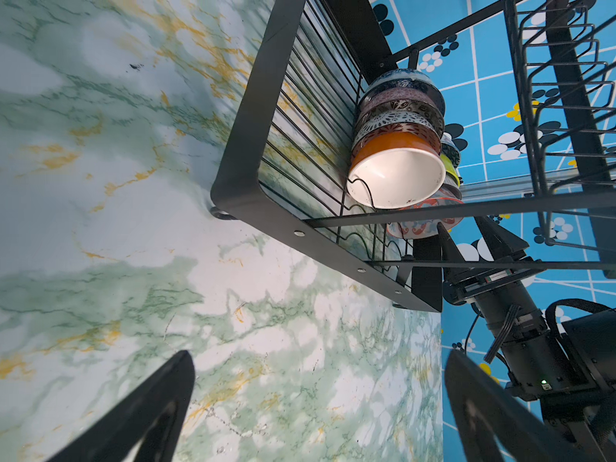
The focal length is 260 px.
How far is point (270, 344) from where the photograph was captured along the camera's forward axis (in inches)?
9.42

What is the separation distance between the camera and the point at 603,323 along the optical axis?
0.846ft

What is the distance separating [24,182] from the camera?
0.125m

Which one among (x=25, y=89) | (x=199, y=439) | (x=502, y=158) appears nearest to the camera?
(x=25, y=89)

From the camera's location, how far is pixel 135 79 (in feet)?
0.536

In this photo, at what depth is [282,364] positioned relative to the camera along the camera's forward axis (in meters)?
0.249

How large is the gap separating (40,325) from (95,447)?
0.345 feet

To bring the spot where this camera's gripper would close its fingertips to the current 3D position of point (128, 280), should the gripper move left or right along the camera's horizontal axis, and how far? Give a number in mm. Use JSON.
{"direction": "left", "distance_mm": 108}

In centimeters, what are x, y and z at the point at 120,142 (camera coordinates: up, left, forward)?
(5.0, 11.2, 15.6)

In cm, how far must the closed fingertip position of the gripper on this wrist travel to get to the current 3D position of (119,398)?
12.7

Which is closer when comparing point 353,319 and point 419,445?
point 353,319

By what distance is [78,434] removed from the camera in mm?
138

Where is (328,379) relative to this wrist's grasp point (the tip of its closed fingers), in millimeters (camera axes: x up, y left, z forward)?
(-112, -21, 205)

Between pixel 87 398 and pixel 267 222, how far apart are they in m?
0.130

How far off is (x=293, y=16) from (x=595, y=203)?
0.219 meters

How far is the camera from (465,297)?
31.7 cm

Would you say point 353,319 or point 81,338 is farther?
point 353,319

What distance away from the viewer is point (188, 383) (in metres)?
0.098

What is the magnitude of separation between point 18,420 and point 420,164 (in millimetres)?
371

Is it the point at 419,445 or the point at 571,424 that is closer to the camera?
the point at 571,424

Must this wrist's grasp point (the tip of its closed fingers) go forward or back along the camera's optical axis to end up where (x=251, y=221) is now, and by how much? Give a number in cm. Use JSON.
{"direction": "forward", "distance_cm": 9.4}

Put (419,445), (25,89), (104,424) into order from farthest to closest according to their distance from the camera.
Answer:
(419,445)
(25,89)
(104,424)

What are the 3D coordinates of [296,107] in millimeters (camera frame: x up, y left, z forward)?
(121, 11, 263)

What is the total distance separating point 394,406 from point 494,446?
428 mm

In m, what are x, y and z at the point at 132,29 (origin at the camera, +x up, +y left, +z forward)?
(0.121, 0.112, 0.163)

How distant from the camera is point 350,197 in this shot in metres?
0.364

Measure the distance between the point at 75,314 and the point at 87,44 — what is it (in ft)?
0.456
